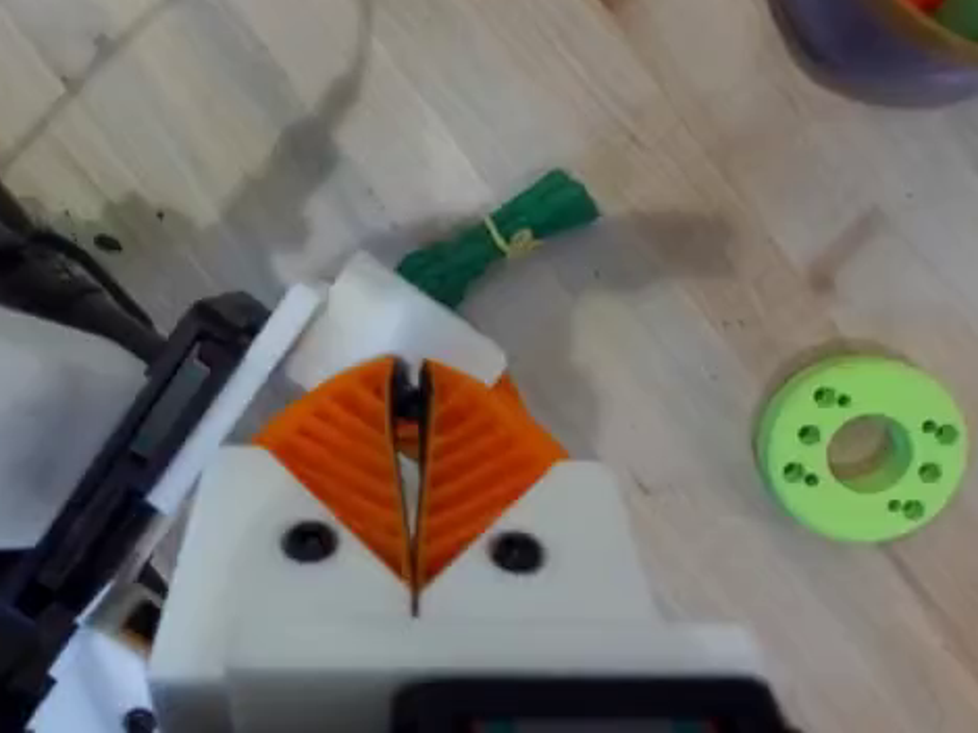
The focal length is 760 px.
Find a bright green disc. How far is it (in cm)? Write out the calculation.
Pixel: (868, 507)
Edges: (861, 357), (861, 540)
Size in pixels = 540 - 357 = 183 px
Physical size ≈ 8.8 cm
Distance from the camera = focal length · physical size / size in pixels = 760 · 8.8 / 183 = 36.5 cm
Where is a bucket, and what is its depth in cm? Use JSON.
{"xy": [877, 53], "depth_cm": 29.1}
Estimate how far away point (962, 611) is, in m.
0.383
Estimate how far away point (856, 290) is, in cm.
36.4
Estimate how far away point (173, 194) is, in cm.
38.5
